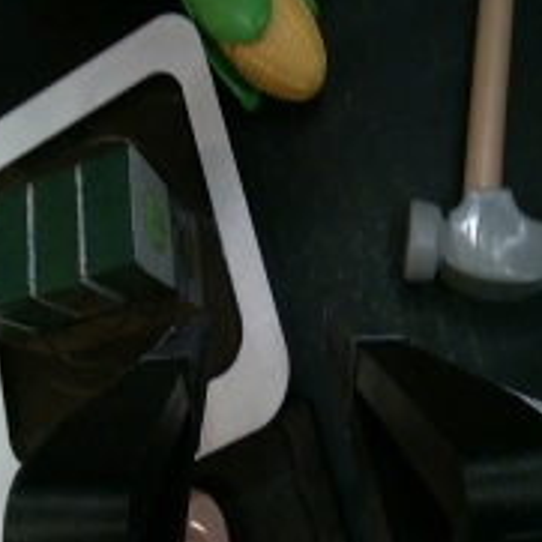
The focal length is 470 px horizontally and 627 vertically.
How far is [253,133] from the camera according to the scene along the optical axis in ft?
0.811

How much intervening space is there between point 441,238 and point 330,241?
0.051m

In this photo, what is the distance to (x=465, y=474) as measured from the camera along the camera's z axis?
0.246 feet

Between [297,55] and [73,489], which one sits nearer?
[73,489]

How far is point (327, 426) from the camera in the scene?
0.693ft

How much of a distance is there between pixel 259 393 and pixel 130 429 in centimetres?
11.7

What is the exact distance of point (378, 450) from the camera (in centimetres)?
11.9

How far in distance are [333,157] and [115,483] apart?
0.608ft

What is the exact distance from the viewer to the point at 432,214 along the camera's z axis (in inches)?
7.90

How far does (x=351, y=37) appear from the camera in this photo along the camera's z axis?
0.811 feet

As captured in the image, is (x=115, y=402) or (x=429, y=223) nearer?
(x=115, y=402)

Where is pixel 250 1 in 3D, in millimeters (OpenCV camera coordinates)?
(-10, -94, 219)

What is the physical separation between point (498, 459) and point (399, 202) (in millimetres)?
161

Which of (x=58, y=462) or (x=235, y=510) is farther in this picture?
(x=235, y=510)

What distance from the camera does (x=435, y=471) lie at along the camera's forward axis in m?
0.085

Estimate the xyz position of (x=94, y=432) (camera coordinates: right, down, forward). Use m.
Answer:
(-0.032, 0.022, 0.084)

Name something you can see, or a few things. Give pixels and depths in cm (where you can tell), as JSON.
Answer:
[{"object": "hammer", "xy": [492, 136], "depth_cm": 20.9}, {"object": "green block", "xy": [55, 244]}]

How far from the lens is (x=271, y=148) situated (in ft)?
0.798
